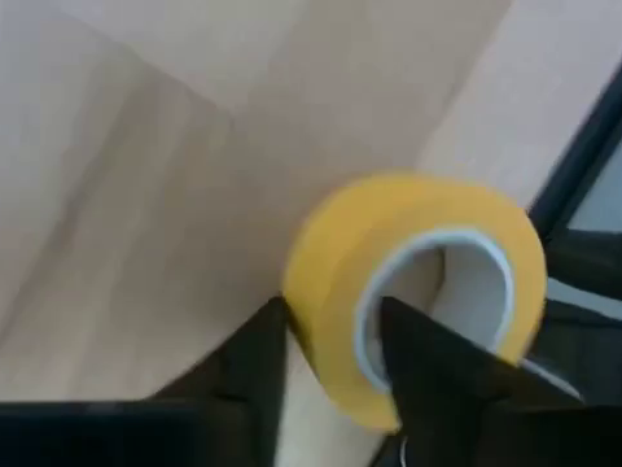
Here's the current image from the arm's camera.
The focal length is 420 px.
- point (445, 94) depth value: 11 centimetres
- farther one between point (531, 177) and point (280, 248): point (531, 177)
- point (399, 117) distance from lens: 11 centimetres
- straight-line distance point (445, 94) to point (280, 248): 6 centimetres
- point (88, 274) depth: 9 centimetres
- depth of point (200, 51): 9 centimetres
